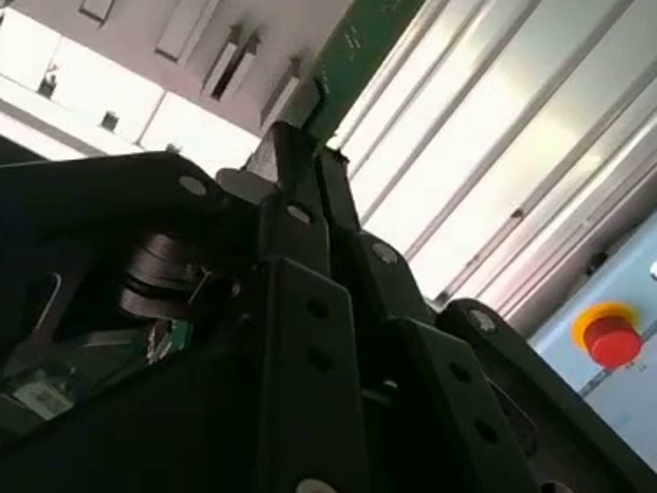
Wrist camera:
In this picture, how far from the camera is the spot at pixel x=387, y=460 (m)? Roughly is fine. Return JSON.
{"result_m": 0.09}
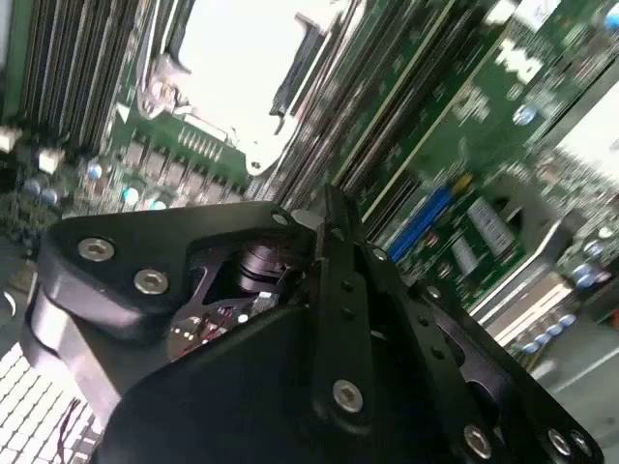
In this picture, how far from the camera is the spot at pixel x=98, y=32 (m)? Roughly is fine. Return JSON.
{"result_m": 0.16}
